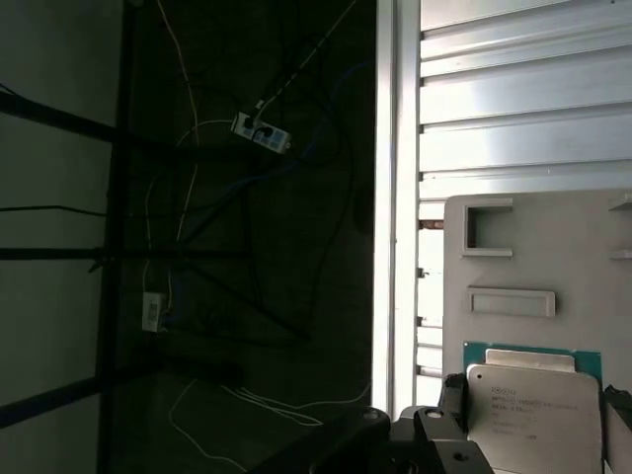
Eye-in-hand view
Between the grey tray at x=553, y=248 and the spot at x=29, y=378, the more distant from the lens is the spot at x=29, y=378.
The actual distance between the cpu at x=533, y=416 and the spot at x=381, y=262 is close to 6.4 inches.
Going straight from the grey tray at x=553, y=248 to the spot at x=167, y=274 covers 51.5 inches.
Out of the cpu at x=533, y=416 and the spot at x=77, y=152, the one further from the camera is the spot at x=77, y=152.
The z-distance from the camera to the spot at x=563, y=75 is 9.9 inches.
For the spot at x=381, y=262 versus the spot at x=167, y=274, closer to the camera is the spot at x=381, y=262.
